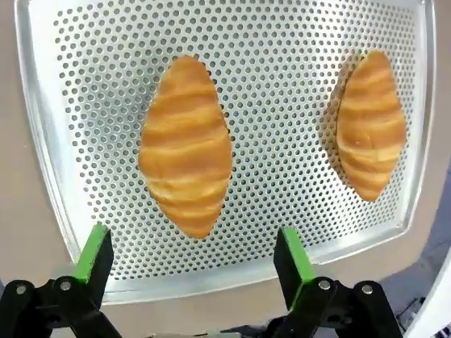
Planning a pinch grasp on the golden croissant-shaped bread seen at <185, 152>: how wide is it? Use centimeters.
6.5 centimeters.
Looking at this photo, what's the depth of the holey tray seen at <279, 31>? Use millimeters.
220 millimeters.
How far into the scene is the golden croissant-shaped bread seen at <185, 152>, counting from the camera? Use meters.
0.197 meters.
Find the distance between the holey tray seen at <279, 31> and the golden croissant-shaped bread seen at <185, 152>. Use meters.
0.127 meters.
